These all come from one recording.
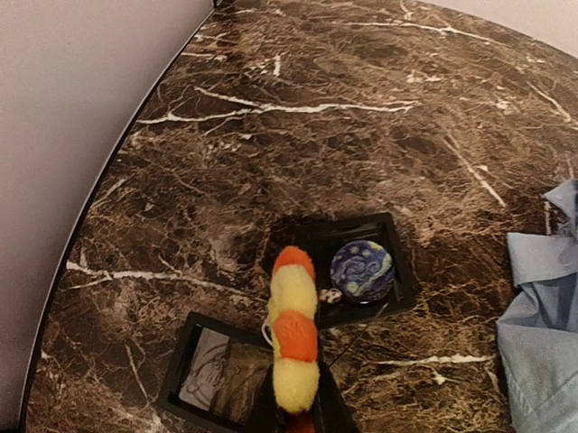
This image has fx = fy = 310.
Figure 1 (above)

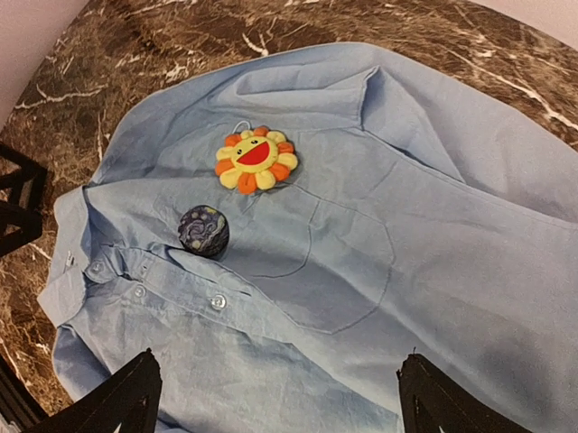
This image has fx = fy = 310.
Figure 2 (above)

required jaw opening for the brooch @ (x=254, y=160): 0.069 m.
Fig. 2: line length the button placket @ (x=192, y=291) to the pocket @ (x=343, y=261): 0.119 m.
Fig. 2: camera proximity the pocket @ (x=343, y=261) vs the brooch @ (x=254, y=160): The pocket.
